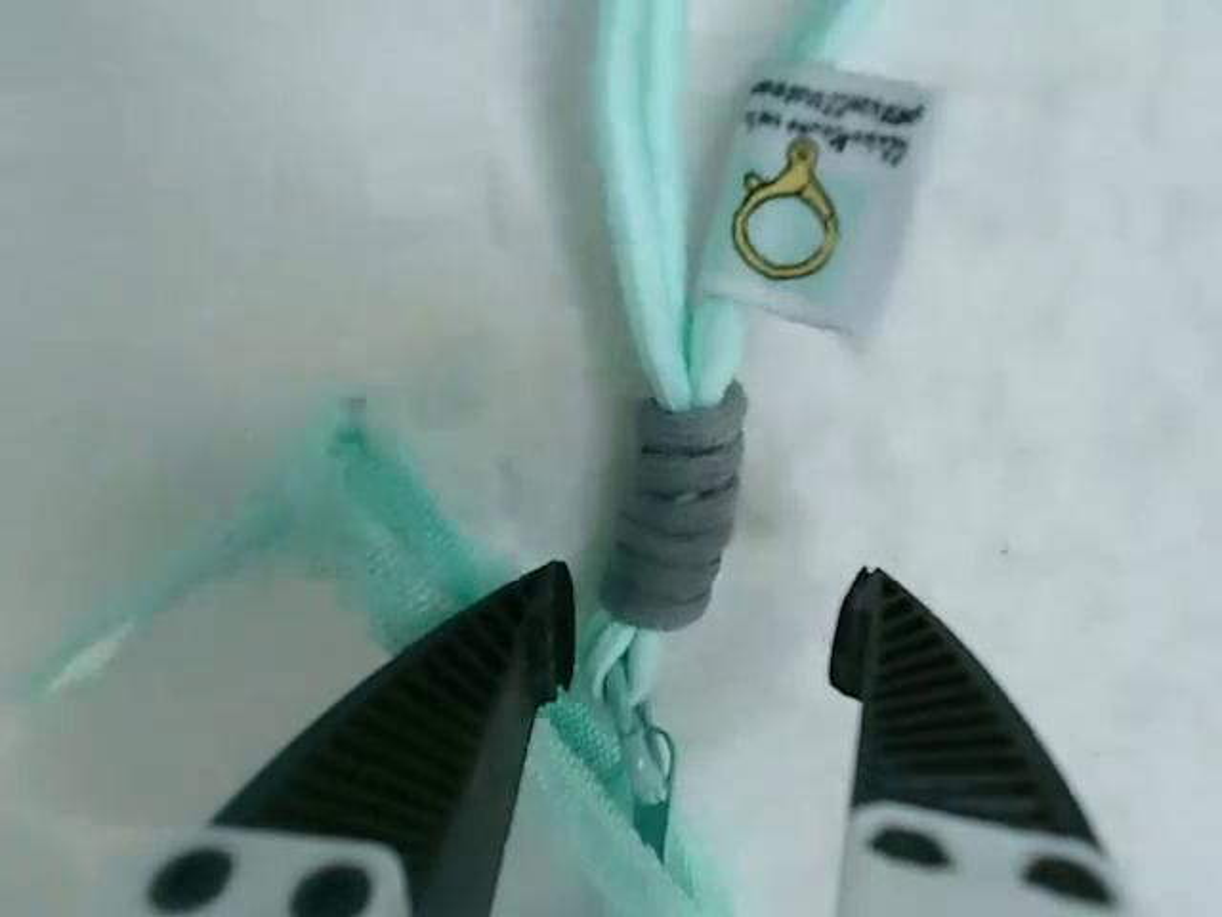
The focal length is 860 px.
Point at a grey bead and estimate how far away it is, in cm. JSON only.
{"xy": [678, 505], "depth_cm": 14.2}
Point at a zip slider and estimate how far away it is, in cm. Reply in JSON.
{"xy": [650, 767], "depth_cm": 16.0}
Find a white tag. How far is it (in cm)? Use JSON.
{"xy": [812, 201], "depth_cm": 12.8}
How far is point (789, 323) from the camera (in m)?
0.141
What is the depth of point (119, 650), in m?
0.162
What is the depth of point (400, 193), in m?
0.130
